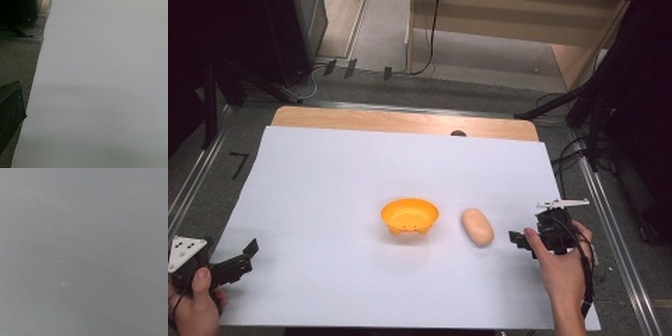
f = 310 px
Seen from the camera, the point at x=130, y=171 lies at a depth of 7 inches.
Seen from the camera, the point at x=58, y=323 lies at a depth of 6 inches.
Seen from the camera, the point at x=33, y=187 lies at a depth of 6 inches.
